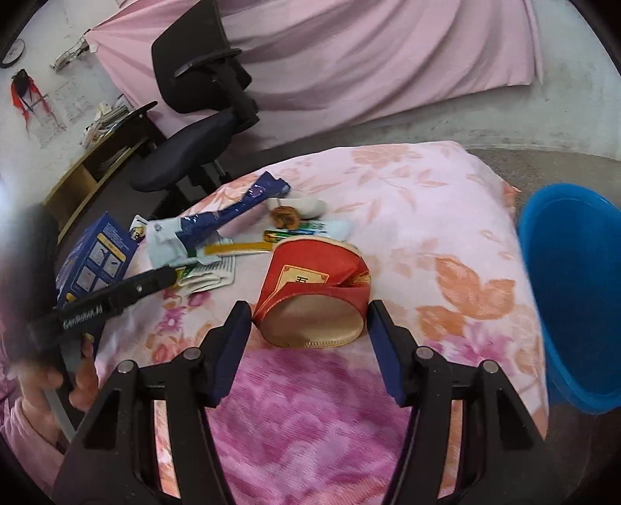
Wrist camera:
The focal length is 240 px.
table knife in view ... NO.
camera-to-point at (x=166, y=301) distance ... 18cm.
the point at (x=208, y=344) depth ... 8cm.
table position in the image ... (x=446, y=217)
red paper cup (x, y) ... (x=314, y=295)
